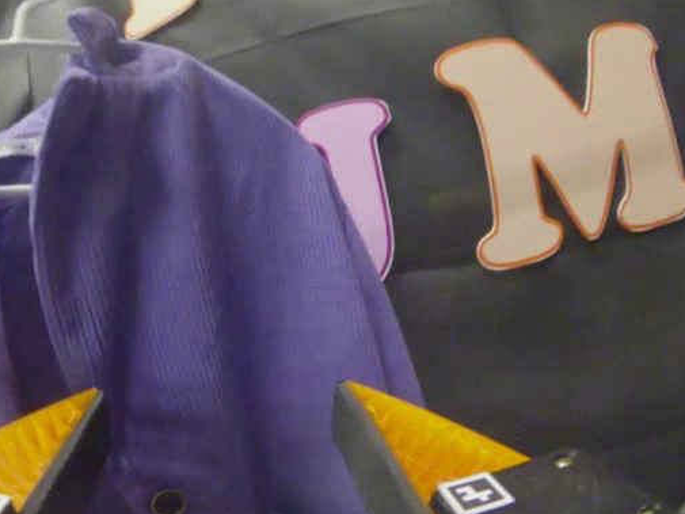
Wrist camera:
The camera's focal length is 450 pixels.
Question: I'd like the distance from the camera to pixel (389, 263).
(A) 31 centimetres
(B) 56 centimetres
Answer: (B)

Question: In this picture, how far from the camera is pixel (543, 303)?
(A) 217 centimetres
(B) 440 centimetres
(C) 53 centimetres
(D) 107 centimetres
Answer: (C)

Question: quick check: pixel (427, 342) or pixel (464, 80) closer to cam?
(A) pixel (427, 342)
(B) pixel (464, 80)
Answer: (B)

